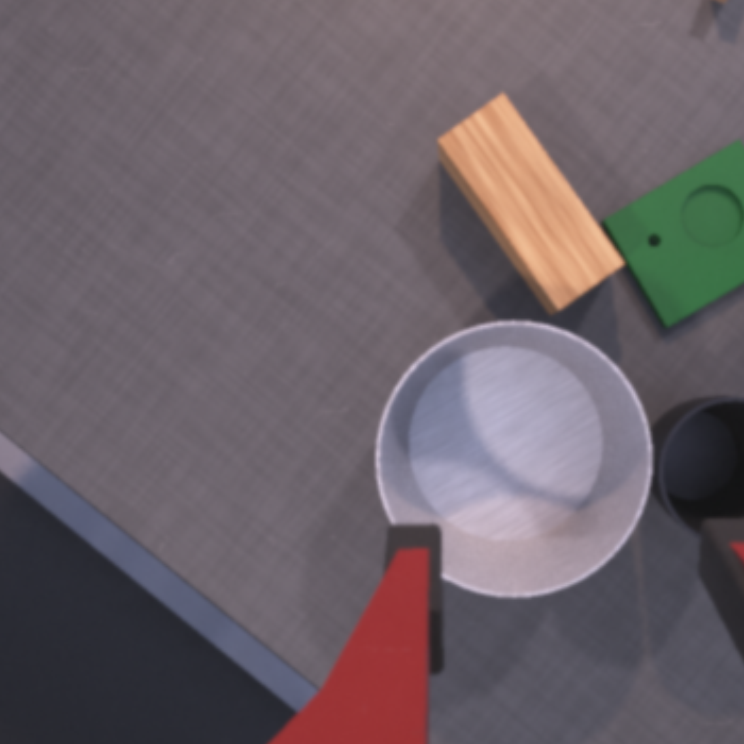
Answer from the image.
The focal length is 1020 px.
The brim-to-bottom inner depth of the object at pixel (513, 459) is 9.2 cm.
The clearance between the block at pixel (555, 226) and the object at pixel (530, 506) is 1.3 cm.
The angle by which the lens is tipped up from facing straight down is 5 degrees.
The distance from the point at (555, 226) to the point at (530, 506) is 16.3 cm.
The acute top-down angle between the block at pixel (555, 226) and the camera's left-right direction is 55 degrees.
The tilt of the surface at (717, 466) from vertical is 90 degrees.
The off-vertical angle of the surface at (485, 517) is 90 degrees.
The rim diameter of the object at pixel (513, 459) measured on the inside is 13.1 cm.
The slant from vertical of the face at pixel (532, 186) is 90 degrees.
